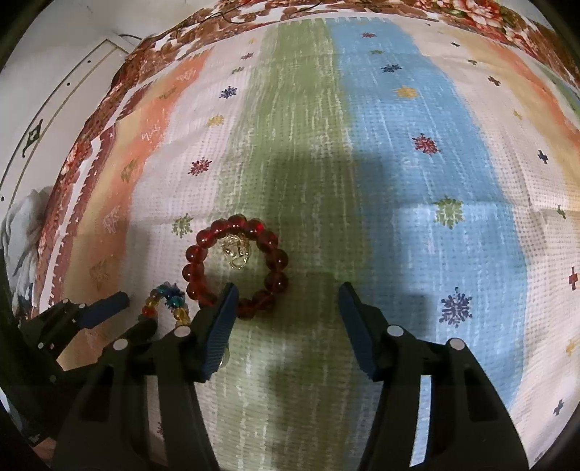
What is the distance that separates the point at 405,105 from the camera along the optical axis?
0.488 ft

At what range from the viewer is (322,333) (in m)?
0.11

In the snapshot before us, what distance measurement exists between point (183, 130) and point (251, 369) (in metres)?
0.24

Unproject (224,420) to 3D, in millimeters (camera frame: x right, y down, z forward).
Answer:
(-43, 122, 104)

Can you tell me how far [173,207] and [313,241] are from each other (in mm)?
126

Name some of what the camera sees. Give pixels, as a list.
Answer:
- red bracelet (199,266)

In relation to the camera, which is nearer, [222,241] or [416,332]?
[416,332]

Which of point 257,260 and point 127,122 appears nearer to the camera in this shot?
point 257,260

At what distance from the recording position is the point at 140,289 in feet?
0.51

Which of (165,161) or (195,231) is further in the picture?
(165,161)

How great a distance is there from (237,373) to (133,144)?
32.7 centimetres

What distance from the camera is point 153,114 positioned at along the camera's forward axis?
10.45 inches

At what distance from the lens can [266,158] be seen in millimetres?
165

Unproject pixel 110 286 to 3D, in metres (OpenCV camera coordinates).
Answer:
(-0.184, 0.053, 0.169)

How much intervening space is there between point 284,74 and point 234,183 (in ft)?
0.51

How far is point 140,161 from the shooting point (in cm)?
22.3

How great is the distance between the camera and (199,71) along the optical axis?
280 mm

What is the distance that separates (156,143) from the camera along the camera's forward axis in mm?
226
